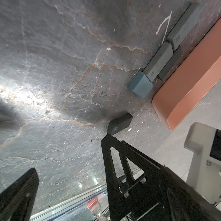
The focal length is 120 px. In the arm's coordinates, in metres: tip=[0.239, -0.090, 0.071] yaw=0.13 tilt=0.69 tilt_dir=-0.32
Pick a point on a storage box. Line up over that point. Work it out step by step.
Storage box: at (209, 63)
Where the gripper would land: (64, 123)
Gap right in the image ≈ 0.233 m
Gap up in the image ≈ 0.013 m
Image right, in the arm's axes = (cos(yaw), sin(yaw)) = (cos(0.13), sin(0.13)) = (0.992, 0.130)
Image up, in the arm's axes = (-sin(yaw), cos(yaw)) = (-0.130, 0.992)
Move = gap right × image right + gap up × image up = 0.233 × (0.992, 0.130) + 0.013 × (-0.130, 0.992) = (0.229, 0.043) m
Target = tip + move = (0.239, -0.090) + (0.229, 0.043) = (0.468, -0.047) m
Length of the move = √(0.229² + 0.043²) = 0.233 m
Lined up before the move (within 0.02 m)? 0.233 ≥ 0.02, so no
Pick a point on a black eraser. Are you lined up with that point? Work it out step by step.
Black eraser: at (119, 124)
Where the gripper would land: (64, 123)
Gap right in the image ≈ 0.079 m
Gap up in the image ≈ -0.051 m
Image right, in the arm's axes = (cos(yaw), sin(yaw)) = (cos(0.13), sin(0.13)) = (0.992, 0.130)
Image up, in the arm's axes = (-sin(yaw), cos(yaw)) = (-0.130, 0.992)
Move = gap right × image right + gap up × image up = 0.079 × (0.992, 0.130) + (-0.051) × (-0.130, 0.992) = (0.085, -0.040) m
Target = tip + move = (0.239, -0.090) + (0.085, -0.040) = (0.324, -0.130) m
Length of the move = √(0.085² + (-0.040)²) = 0.094 m
Lined up (within 0.02 m)? 0.094 ≥ 0.02, so no
